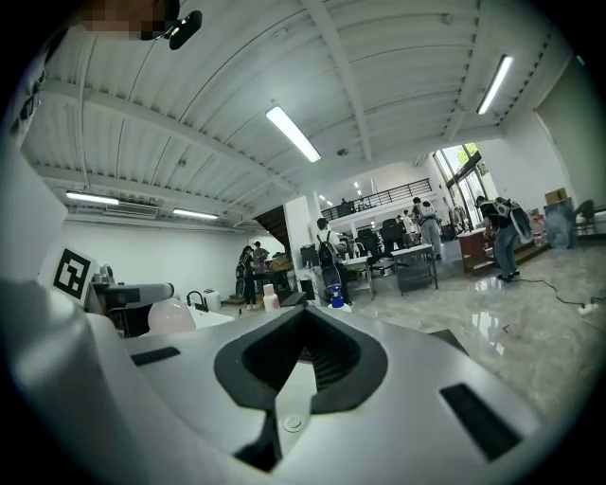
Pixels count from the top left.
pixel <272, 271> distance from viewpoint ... 3.89 m
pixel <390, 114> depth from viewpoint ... 1.73 m
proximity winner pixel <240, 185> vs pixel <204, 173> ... Pixel <204, 173>
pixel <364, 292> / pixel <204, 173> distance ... 4.33 m
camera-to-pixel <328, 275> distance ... 2.35 m
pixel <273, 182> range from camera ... 3.04 m
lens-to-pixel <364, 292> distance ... 3.11 m
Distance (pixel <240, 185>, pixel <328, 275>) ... 2.83 m
